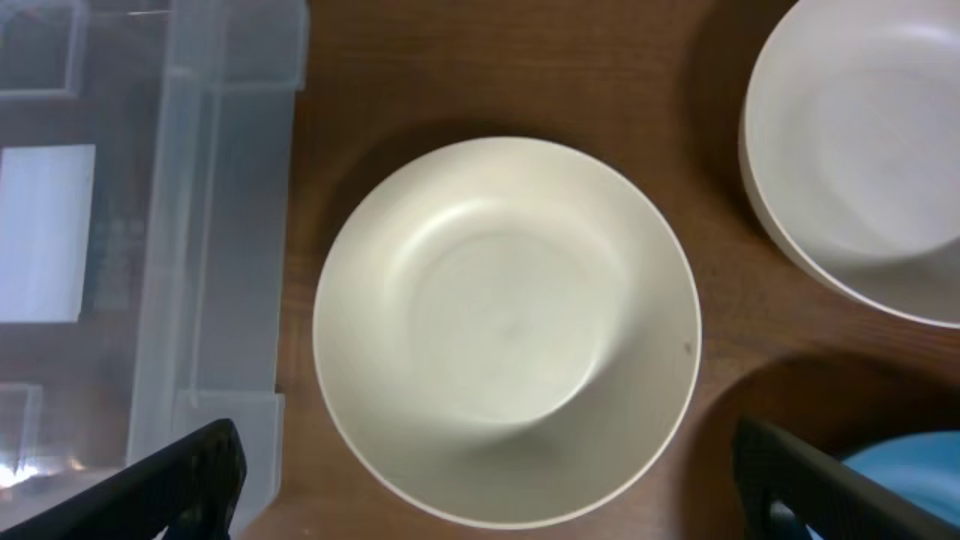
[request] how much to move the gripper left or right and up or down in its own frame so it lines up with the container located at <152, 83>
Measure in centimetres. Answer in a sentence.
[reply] In the gripper's frame, pointing the fingers straight at the container located at <152, 83> calls for a shift of 23 centimetres to the left and 5 centimetres up.
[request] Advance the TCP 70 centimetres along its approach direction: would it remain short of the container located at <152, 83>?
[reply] No
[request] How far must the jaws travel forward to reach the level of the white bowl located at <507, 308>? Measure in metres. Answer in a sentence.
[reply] Ignoring sideways offset, the white bowl located at <507, 308> is ahead of the fingertips along the tool axis by 0.19 metres.
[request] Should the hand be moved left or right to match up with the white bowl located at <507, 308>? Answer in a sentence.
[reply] The white bowl located at <507, 308> lies to the gripper's right.
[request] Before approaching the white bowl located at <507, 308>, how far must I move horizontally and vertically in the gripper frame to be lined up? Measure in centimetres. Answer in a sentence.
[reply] The in-plane displacement from the gripper axis to the white bowl located at <507, 308> amounts to 2 centimetres to the right and 8 centimetres down.
